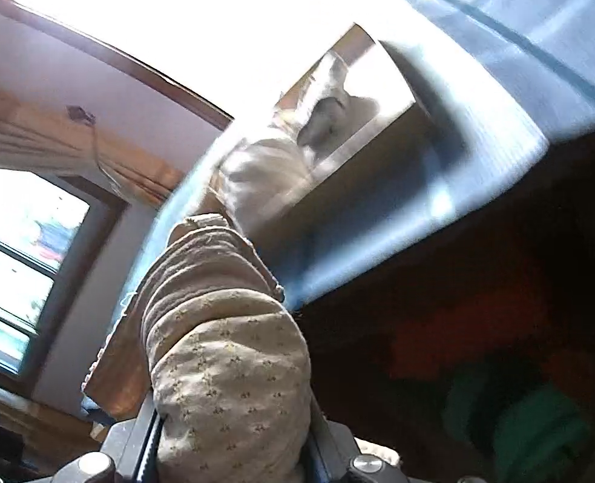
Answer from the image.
Tell me which of the point at (x=338, y=234) and the point at (x=90, y=210) is more distant from the lens. -> point at (x=90, y=210)
The point at (x=372, y=75) vs the point at (x=226, y=420), which is nearer the lens? -> point at (x=226, y=420)
For this image, determine the depth of the point at (x=181, y=159). In millimetres, please. -> 1480
I need the actual distance from the point at (x=181, y=159) to the point at (x=226, y=420), not the on-screen one. In millimetres, please. -> 1528
What is the distance between the point at (x=434, y=256) and the point at (x=90, y=210), measured point to point, in millimetres? -> 1669
How far apart are the point at (x=112, y=77) and the point at (x=372, y=75) in real space, point to point, in millimetres? -> 1306
i need the depth for the point at (x=434, y=256)
In millimetres, please. -> 176
Tell me how far into the scene the point at (x=112, y=77) sits, measured from the camera. In millimetres, please. -> 1239
